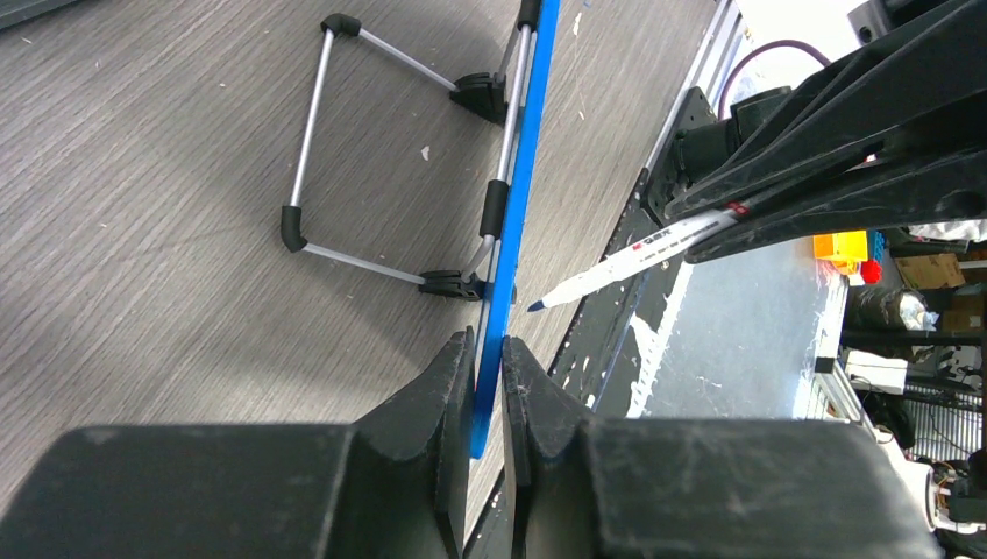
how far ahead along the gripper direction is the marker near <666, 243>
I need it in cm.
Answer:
Around 4.4 cm
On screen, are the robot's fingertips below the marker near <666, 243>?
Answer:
Yes
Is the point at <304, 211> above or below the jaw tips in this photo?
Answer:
Above
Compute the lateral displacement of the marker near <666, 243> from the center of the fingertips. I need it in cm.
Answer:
Right: 6.5 cm
